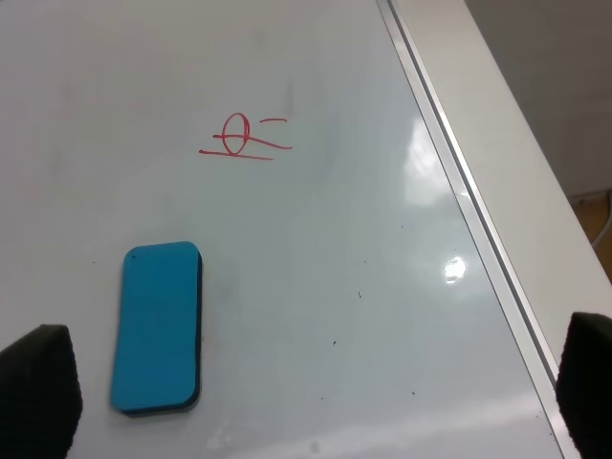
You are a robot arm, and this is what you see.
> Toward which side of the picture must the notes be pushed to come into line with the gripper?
right
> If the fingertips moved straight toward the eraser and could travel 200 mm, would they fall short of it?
yes
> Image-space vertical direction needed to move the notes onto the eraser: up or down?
down
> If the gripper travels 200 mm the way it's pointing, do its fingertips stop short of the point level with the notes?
yes
